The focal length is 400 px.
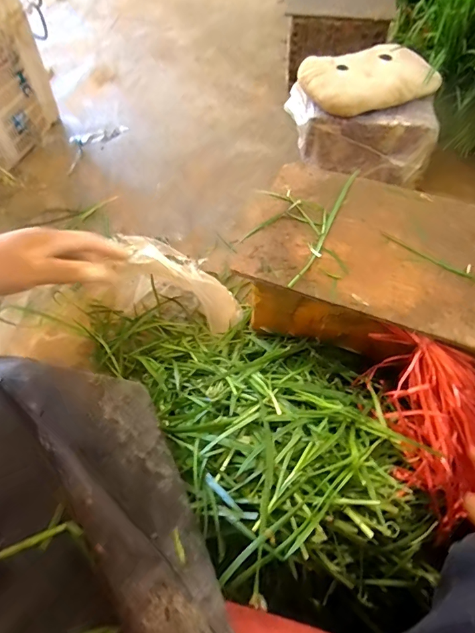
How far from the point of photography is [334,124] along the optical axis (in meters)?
1.106

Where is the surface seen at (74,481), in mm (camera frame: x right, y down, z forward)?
(-135, 137, 333)

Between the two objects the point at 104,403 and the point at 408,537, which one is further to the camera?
the point at 408,537

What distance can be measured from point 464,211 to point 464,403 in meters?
0.358

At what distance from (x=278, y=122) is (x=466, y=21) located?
0.655 m

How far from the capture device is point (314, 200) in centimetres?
76.8

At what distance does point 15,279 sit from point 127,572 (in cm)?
25.3

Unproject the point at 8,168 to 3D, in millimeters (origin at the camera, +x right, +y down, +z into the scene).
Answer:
(-763, -495, 1338)

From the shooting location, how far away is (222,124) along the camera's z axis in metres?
1.483

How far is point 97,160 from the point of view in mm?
1404

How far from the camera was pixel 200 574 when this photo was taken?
15.56 inches

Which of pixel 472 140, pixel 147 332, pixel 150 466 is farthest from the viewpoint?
pixel 472 140

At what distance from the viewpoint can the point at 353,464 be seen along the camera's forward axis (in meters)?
0.543

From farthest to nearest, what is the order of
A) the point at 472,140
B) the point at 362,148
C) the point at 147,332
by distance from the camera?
the point at 472,140, the point at 362,148, the point at 147,332

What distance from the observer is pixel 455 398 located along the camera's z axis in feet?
1.994

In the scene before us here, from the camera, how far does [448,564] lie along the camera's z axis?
15.75 inches

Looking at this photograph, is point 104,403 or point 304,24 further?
point 304,24

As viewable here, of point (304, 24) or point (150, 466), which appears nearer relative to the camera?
point (150, 466)

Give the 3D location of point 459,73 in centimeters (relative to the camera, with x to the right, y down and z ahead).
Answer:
(66.3, -72.6, 119.6)

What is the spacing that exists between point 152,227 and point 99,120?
658mm

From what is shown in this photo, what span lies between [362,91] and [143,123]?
0.856 metres

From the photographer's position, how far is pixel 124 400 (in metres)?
0.567

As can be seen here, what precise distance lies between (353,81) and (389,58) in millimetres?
203
